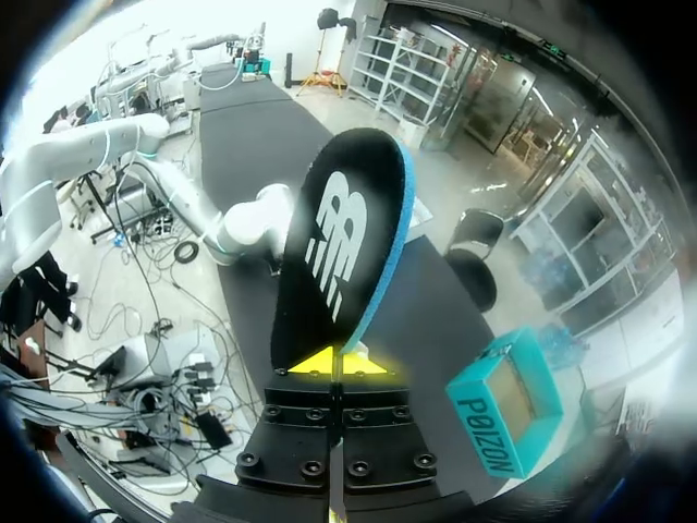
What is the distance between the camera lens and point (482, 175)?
123.71 inches

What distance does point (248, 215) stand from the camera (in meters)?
0.48

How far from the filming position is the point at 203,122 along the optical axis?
3.356 feet

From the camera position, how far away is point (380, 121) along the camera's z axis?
3.33m

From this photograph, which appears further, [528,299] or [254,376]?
[528,299]

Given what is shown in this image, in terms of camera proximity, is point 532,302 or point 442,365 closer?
point 442,365

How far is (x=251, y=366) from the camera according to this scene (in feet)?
1.55

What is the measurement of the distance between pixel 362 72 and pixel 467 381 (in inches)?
202.75

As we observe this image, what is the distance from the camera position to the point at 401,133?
9.676ft

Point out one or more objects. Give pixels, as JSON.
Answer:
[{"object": "insole", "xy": [331, 250]}]

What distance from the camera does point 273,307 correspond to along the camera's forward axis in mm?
563

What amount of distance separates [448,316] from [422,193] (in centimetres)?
205.6

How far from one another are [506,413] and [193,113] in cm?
464.1

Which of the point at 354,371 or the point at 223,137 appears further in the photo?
the point at 223,137

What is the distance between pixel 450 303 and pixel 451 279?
9.6 centimetres

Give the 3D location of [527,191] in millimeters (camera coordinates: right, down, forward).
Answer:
(2370, -924, 2092)

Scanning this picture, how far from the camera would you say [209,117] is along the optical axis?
3.508ft

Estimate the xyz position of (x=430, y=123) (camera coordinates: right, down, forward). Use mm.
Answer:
(1382, -2160, 2867)
